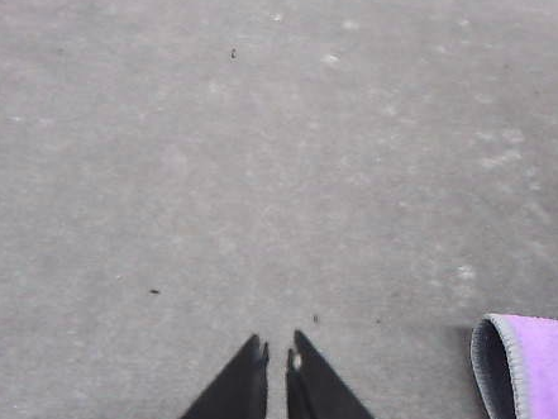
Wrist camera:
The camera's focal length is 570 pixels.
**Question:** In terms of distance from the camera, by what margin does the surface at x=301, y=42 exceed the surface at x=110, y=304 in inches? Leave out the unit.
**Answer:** 9.2

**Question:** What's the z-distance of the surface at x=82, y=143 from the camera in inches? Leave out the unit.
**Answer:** 13.4

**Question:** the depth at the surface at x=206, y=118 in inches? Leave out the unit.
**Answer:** 14.9

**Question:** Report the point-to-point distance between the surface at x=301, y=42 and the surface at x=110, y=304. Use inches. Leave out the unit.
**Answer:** 12.2

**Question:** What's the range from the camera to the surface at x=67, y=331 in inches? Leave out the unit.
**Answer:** 9.4

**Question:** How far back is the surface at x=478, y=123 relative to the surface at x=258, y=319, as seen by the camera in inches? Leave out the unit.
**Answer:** 6.2

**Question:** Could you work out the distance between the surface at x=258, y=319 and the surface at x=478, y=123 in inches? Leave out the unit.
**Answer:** 9.6

